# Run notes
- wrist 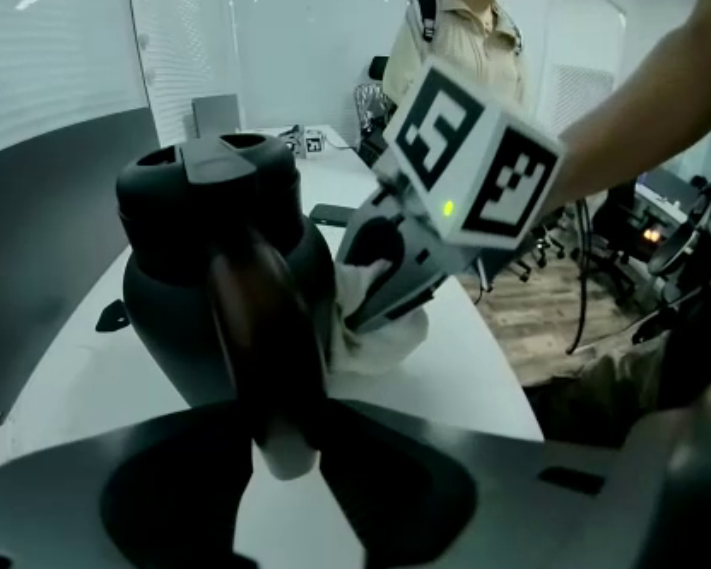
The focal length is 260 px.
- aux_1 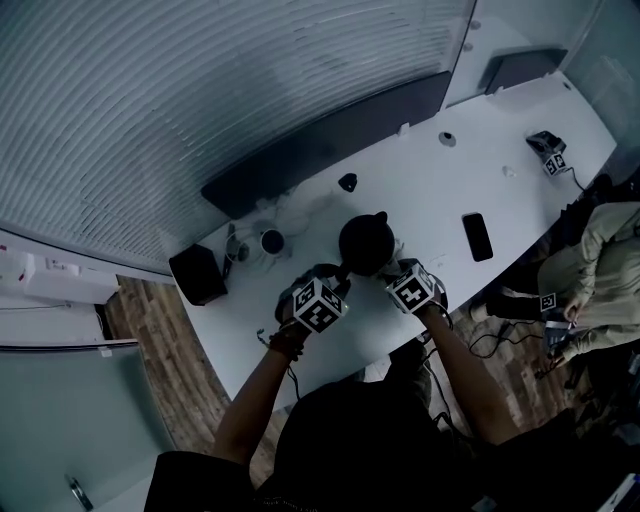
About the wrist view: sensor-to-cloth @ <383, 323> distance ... 21.2 cm
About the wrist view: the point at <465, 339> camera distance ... 31.8 cm
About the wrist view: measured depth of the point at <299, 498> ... 16.8 cm
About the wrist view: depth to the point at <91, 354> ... 20.9 cm
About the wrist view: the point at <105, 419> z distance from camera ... 16.5 cm
